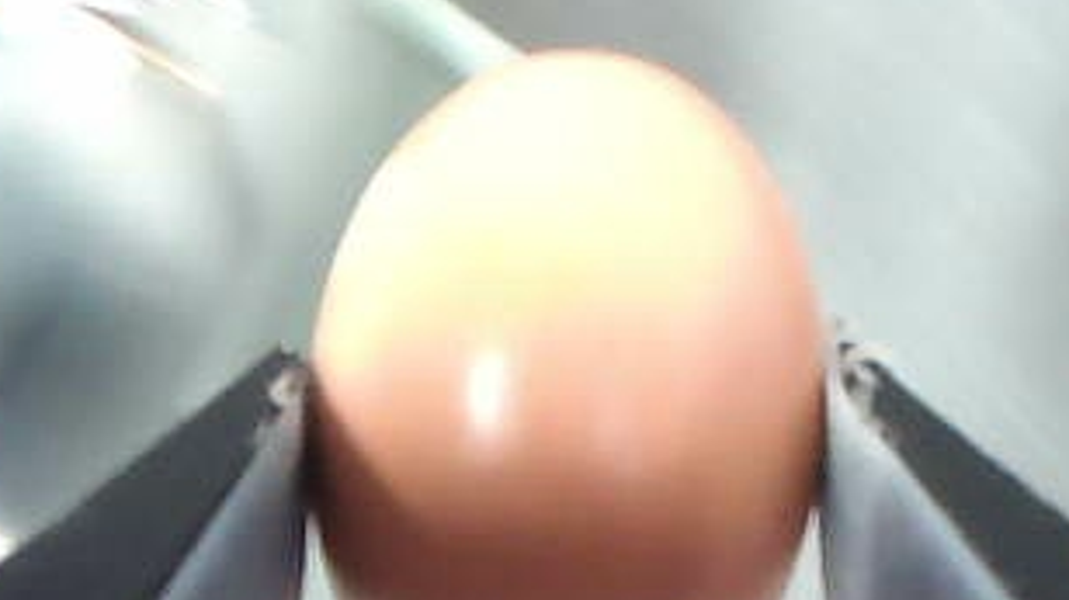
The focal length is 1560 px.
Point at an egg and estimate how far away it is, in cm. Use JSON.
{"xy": [570, 317], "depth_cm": 11.0}
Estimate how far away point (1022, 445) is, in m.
0.31
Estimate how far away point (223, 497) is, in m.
0.10
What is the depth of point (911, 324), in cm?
32.9
